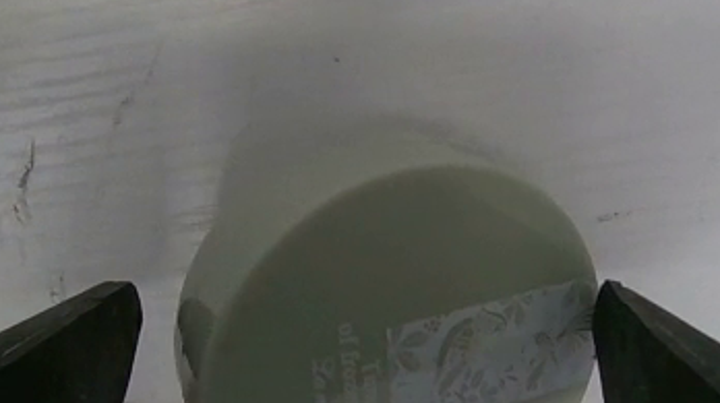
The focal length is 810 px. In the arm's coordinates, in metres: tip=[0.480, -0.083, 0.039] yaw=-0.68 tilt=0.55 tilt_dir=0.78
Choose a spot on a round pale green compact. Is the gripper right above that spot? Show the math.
Round pale green compact: pixel (385, 350)
Spot straight below the gripper: (363, 306)
Offset right in the image: about 0.003 m
Offset up in the image: about -0.001 m
Image right, in the arm's axes = (cos(yaw), sin(yaw)) = (cos(-0.68), sin(-0.68)) = (0.778, -0.629)
Image up, in the arm's axes = (-sin(yaw), cos(yaw)) = (0.629, 0.778)
Move = offset right * image right + offset up * image up = 0.003 * (0.778, -0.629) + (-0.001) * (0.629, 0.778) = (0.002, -0.003) m
Target = tip + move = (0.480, -0.083) + (0.002, -0.003) = (0.482, -0.086) m
Length of the move = sqrt(0.002^2 + (-0.003)^2) = 0.004 m
Lined up (within 0.02 m)? 0.004 < 0.02, so yes
